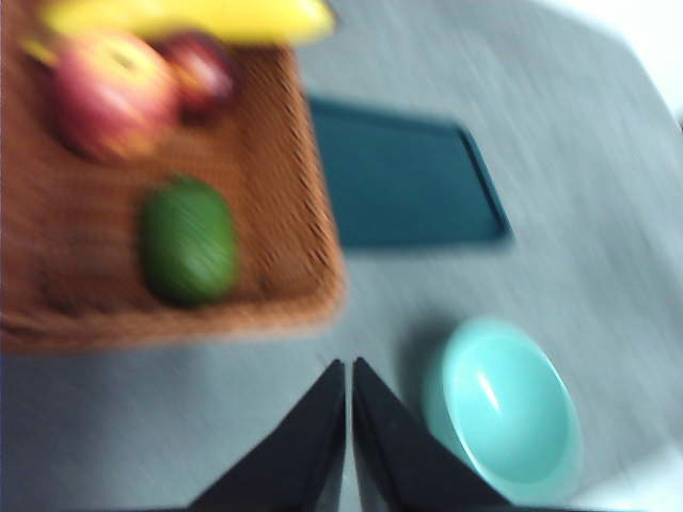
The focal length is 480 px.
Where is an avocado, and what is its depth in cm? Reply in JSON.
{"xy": [189, 242], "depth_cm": 26.2}
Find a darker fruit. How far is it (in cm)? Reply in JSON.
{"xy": [203, 67], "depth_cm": 31.8}
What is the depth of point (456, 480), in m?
0.072
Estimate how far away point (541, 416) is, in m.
0.374
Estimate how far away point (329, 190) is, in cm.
41.2
